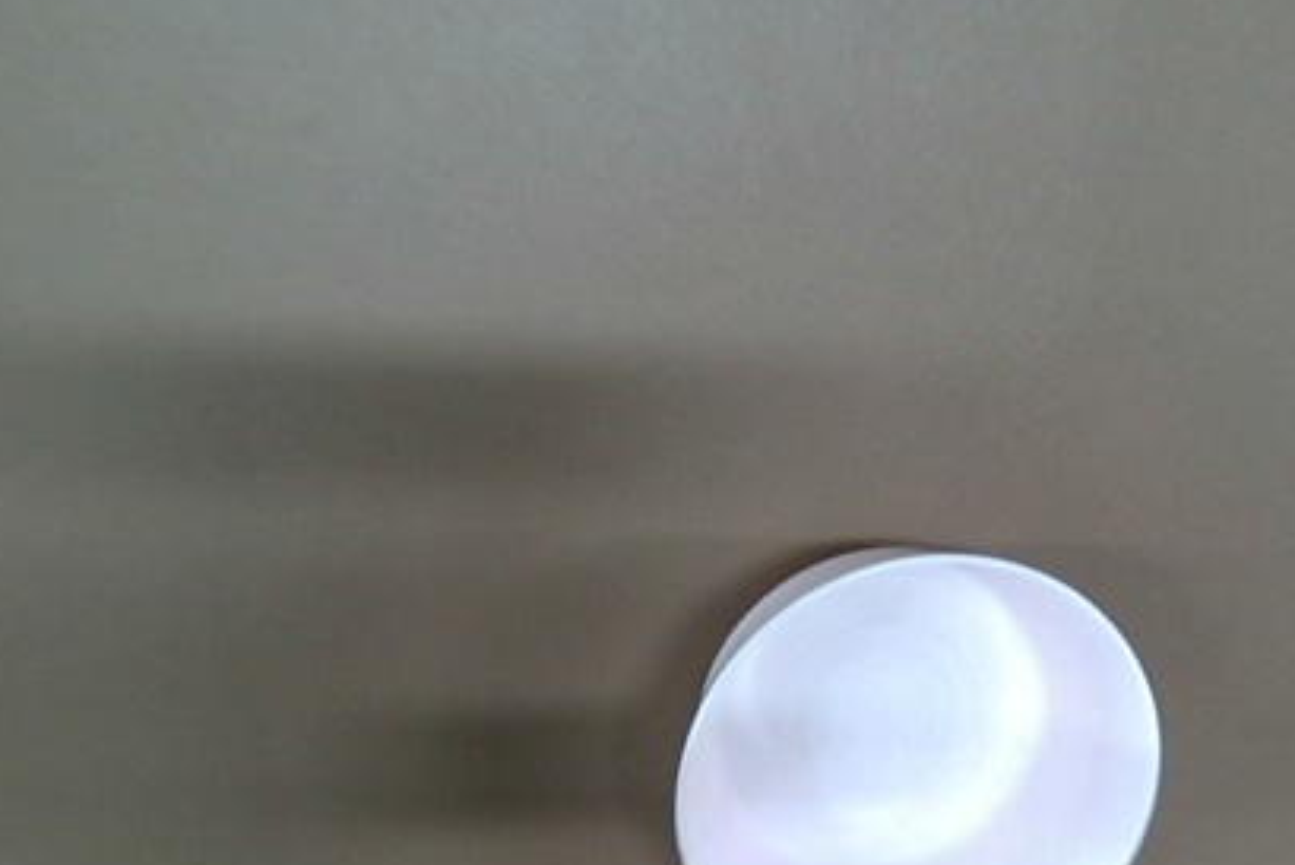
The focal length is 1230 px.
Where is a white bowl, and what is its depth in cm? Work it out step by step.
Location: (916, 796)
Edges: (679, 777), (1157, 777)
Size in pixels = 1157 - 679 = 478 px
Actual size ≈ 12.7 cm
Depth = focal length * actual size / size in pixels = 1230 * 12.7 / 478 = 32.7 cm
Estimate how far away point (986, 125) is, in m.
0.28
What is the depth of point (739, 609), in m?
0.32
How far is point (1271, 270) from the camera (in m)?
0.30
